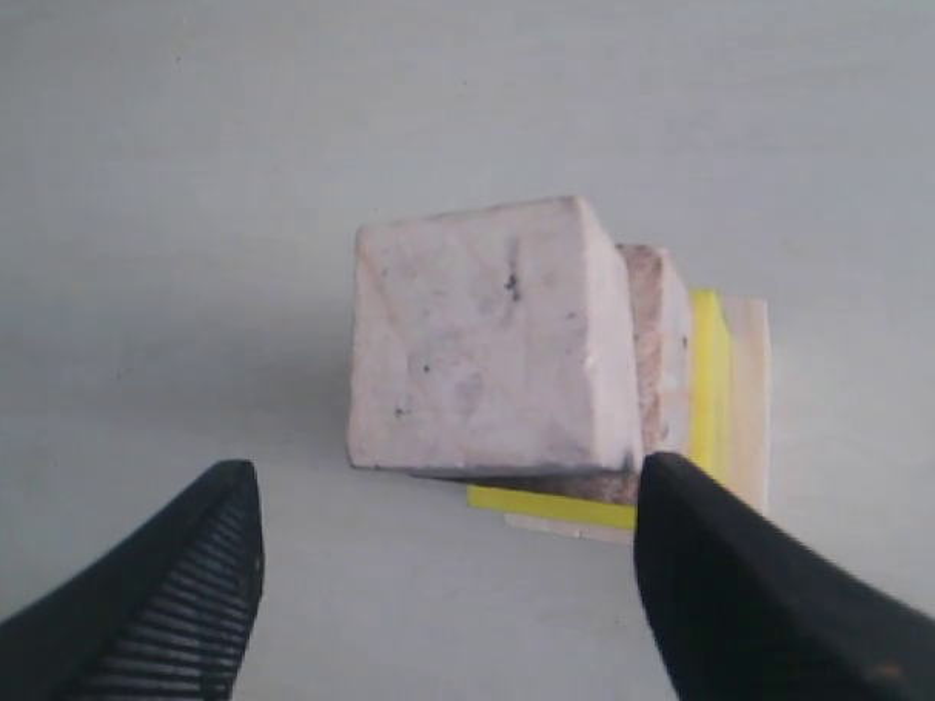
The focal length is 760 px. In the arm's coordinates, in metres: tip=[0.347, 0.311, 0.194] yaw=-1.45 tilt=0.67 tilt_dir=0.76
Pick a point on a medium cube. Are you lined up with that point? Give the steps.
Medium cube: pixel (661, 345)
Where the gripper would land if lowered straight down: (565, 485)
Offset right in the picture ≈ 0.029 m
Offset up in the picture ≈ 0.030 m
Picture right, in the arm's axes = (cos(yaw), sin(yaw)) = (cos(-1.45), sin(-1.45)) = (0.121, -0.993)
Picture up, in the arm's axes = (-sin(yaw), cos(yaw)) = (0.993, 0.121)
Move = offset right * picture right + offset up * picture up = 0.029 * (0.121, -0.993) + 0.030 * (0.993, 0.121) = (0.033, -0.025) m
New position = tip + move = (0.347, 0.311) + (0.033, -0.025) = (0.380, 0.286) m
Length of the move = sqrt(0.033^2 + (-0.025)^2) = 0.041 m
Lined up (within 0.02 m)? 0.041 >= 0.02, so no
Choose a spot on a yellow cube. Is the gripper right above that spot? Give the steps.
Yellow cube: pixel (707, 379)
Where the gripper would land if lowered straight down: (565, 485)
Offset right in the picture ≈ 0.032 m
Offset up in the picture ≈ 0.026 m
Picture right, in the arm's axes = (cos(yaw), sin(yaw)) = (cos(-1.45), sin(-1.45)) = (0.121, -0.993)
Picture up, in the arm's axes = (-sin(yaw), cos(yaw)) = (0.993, 0.121)
Move = offset right * picture right + offset up * picture up = 0.032 * (0.121, -0.993) + 0.026 * (0.993, 0.121) = (0.030, -0.029) m
New position = tip + move = (0.347, 0.311) + (0.030, -0.029) = (0.377, 0.282) m
Length of the move = sqrt(0.030^2 + (-0.029)^2) = 0.042 m
Lined up (within 0.02 m)? 0.042 >= 0.02, so no
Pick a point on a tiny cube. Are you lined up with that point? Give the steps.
Tiny cube: pixel (481, 339)
Where the gripper would land if lowered straight down: (565, 485)
Offset right in the picture ≈ 0.007 m (measured parallel to the ground, though from here the point appears left of the landing spot)
Offset up in the picture ≈ 0.026 m
Picture right, in the arm's axes = (cos(yaw), sin(yaw)) = (cos(-1.45), sin(-1.45)) = (0.121, -0.993)
Picture up, in the arm's axes = (-sin(yaw), cos(yaw)) = (0.993, 0.121)
Move = offset right * picture right + offset up * picture up = 0.007 * (0.121, -0.993) + 0.026 * (0.993, 0.121) = (0.027, -0.004) m
New position = tip + move = (0.347, 0.311) + (0.027, -0.004) = (0.374, 0.307) m
Length of the move = sqrt(0.027^2 + (-0.004)^2) = 0.027 m
Lined up (within 0.02 m)? 0.027 >= 0.02, so no
